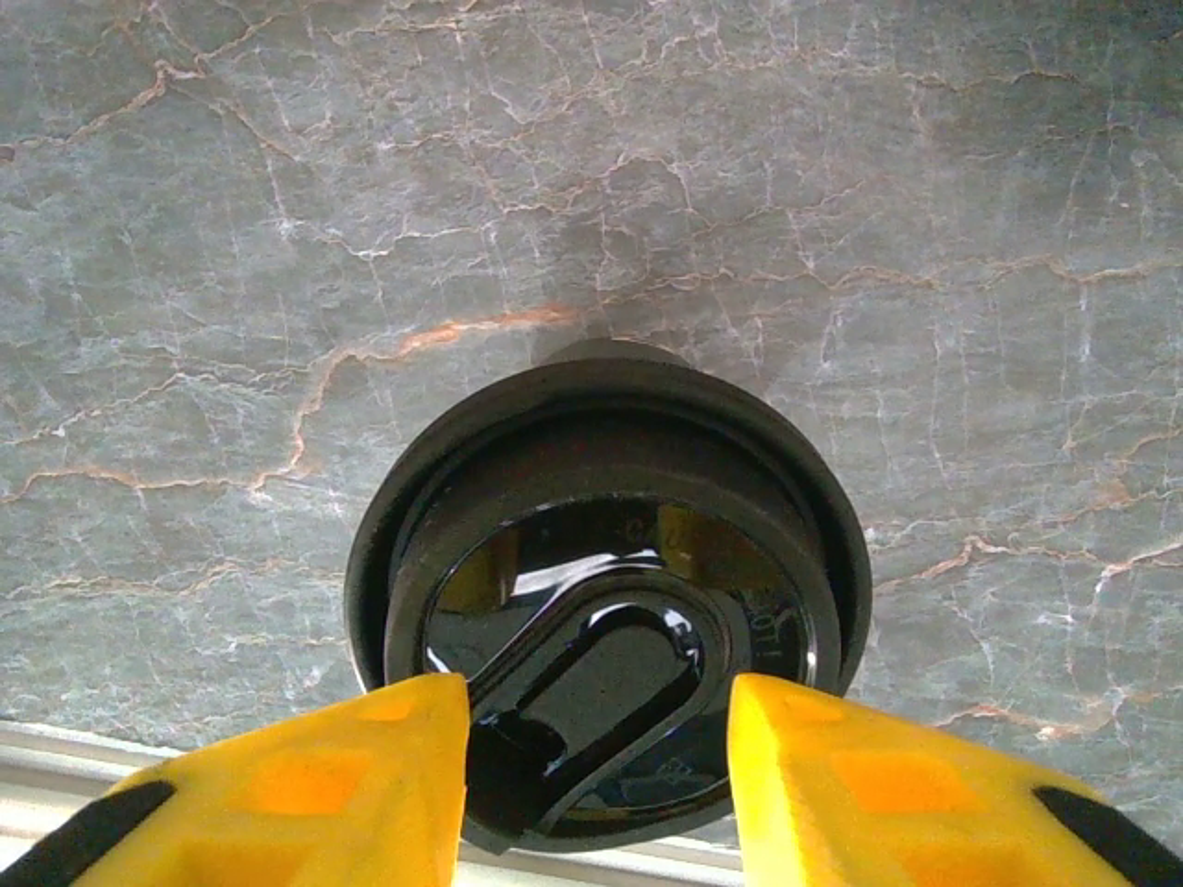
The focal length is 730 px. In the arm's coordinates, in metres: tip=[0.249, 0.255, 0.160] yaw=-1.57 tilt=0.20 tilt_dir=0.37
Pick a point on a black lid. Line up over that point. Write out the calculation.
Black lid: pixel (612, 557)
Where the gripper would land: (609, 639)
Offset right in the image ≈ 0.001 m
Offset up in the image ≈ 0.013 m
Image right, in the arm's axes = (cos(yaw), sin(yaw)) = (cos(-1.57), sin(-1.57)) = (0.001, -1.000)
Image up, in the arm's axes = (-sin(yaw), cos(yaw)) = (1.000, 0.001)
Move = offset right · image right + offset up · image up = 0.001 · (0.001, -1.000) + 0.013 · (1.000, 0.001) = (0.013, -0.001) m
Target = tip + move = (0.249, 0.255) + (0.013, -0.001) = (0.262, 0.254) m
Length of the move = √(0.013² + (-0.001)²) = 0.013 m
Lined up before the move (within 0.02 m)? 0.013 < 0.02, so yes
